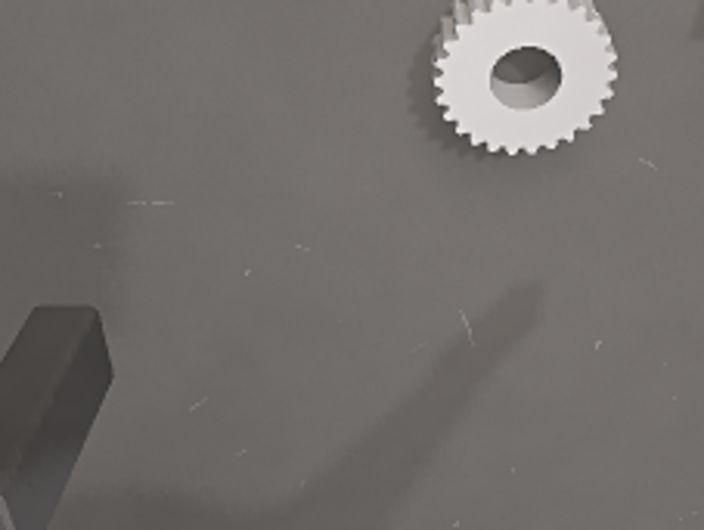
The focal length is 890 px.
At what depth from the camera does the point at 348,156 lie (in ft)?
0.618

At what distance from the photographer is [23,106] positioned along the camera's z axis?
18.3 cm

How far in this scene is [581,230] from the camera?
20.0 centimetres

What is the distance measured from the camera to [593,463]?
0.843 ft

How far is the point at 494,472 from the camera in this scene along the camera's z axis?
26.0 centimetres

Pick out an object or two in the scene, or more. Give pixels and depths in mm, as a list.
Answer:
- gear (541,97): 169 mm

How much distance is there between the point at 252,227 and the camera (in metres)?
0.202

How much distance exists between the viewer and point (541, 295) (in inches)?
8.43

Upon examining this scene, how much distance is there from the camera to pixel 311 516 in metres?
0.273
